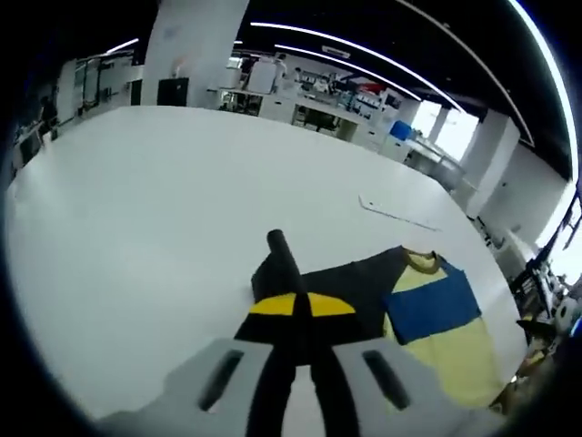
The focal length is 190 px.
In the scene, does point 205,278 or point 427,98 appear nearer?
point 205,278

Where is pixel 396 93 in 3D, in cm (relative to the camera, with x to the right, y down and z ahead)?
(357.3, -441.1, 532.0)

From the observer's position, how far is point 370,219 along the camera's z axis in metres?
0.434

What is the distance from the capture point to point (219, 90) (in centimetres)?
191.7

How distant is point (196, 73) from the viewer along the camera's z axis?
64.48 inches

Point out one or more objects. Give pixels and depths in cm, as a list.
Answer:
- wide white bench (164, 209): 28.2 cm

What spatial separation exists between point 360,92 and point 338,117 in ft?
11.476

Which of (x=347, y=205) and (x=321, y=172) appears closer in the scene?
(x=347, y=205)

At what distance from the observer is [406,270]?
32.3cm

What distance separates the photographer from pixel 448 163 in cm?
207.9

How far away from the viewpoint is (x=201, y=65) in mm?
1620

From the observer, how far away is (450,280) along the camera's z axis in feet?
1.074

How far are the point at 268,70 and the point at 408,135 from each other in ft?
6.716

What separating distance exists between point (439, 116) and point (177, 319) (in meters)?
7.484

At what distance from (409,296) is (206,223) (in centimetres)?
37.1

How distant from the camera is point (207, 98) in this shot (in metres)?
2.010

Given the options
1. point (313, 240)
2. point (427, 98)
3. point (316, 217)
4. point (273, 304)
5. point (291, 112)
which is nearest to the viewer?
point (273, 304)

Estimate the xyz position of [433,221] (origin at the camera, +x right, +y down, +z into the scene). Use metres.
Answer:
(0.460, 0.026, 0.541)
